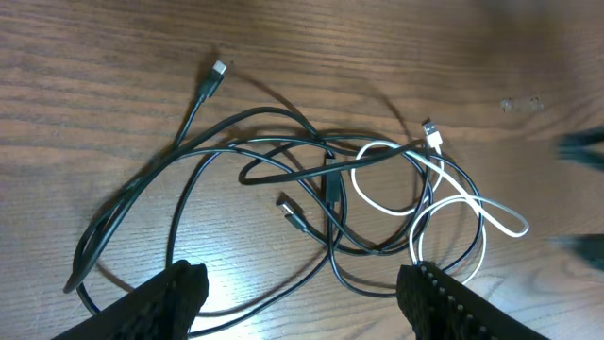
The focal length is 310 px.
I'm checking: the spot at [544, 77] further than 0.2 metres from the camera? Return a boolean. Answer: true
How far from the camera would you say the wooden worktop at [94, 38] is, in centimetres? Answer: 20.9 centimetres
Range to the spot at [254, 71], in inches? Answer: 10.0 inches
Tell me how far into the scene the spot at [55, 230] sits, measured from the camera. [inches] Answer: 8.3 inches
